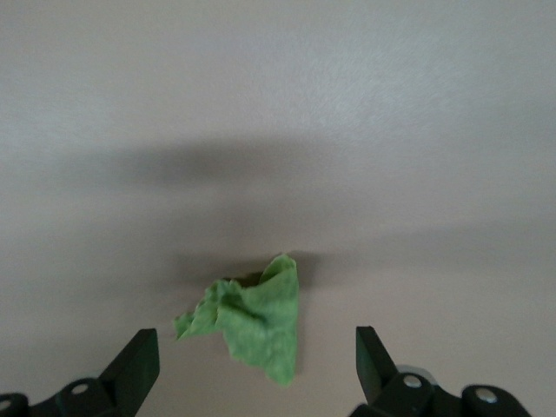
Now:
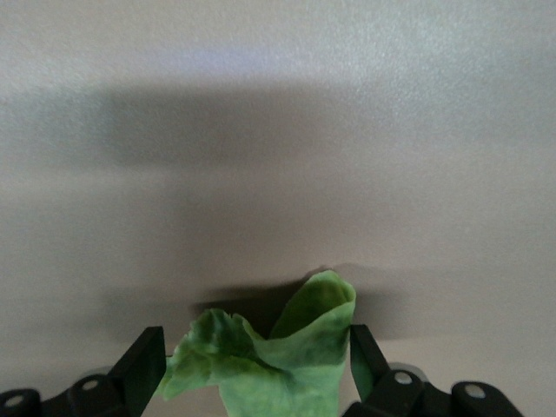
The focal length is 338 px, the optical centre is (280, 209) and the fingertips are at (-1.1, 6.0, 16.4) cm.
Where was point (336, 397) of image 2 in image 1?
[294, 334]
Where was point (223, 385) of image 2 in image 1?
[225, 326]
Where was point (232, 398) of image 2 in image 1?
[230, 334]
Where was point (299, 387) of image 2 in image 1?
[270, 326]
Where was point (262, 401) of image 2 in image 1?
[248, 334]
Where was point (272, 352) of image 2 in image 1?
[253, 302]
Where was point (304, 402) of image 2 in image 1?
[274, 335]
